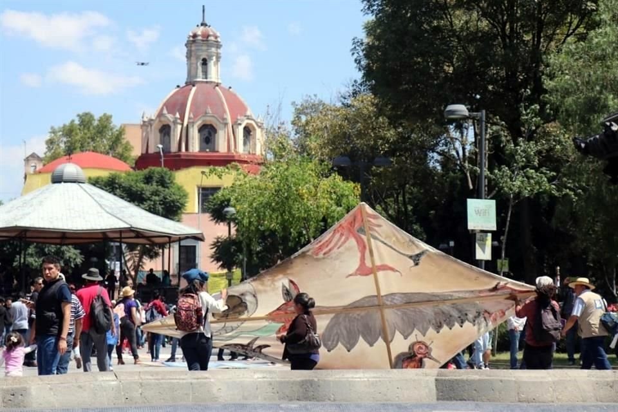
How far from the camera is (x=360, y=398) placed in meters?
9.90

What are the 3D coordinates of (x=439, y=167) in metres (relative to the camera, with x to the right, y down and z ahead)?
(5.30, -1.56, 46.28)

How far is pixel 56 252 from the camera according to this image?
64.9 meters

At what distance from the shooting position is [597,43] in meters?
26.6

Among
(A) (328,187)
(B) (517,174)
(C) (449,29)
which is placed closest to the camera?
(B) (517,174)

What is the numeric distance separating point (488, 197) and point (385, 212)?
13.7 meters

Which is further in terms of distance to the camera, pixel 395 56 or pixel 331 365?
pixel 395 56

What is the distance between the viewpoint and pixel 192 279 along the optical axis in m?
12.1

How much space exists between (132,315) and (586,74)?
40.9ft

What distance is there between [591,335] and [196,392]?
6.24 m

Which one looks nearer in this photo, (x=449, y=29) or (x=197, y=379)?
(x=197, y=379)

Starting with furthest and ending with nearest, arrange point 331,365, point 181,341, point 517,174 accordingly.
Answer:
point 517,174, point 331,365, point 181,341

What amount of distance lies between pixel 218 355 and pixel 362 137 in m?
25.0

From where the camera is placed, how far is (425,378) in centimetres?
1011

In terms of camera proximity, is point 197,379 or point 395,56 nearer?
point 197,379

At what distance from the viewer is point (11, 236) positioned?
101 feet

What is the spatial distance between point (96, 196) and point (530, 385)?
23.8 meters

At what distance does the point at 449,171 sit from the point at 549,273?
5.80 metres

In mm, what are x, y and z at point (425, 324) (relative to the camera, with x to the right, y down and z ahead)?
(1535, 1569, 15031)

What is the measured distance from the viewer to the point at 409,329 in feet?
49.1

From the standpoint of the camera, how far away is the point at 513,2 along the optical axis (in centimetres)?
3625

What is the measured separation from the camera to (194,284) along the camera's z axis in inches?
479

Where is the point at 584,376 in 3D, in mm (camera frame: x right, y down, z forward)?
(2478, 1535, 10219)
